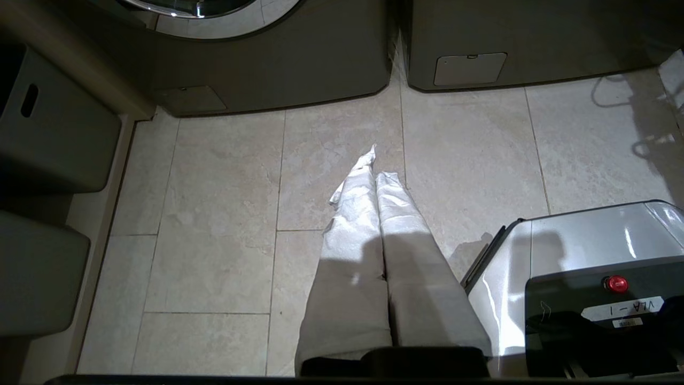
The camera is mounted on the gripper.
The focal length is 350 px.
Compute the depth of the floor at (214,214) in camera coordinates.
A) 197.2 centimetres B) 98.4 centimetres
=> B) 98.4 centimetres
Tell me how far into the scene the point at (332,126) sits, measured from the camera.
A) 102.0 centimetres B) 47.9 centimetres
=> A) 102.0 centimetres
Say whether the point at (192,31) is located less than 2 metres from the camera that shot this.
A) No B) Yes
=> B) Yes
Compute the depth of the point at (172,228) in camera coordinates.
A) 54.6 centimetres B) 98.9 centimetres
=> B) 98.9 centimetres
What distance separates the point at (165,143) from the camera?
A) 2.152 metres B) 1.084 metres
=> B) 1.084 metres
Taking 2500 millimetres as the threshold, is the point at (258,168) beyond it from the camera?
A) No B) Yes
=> A) No
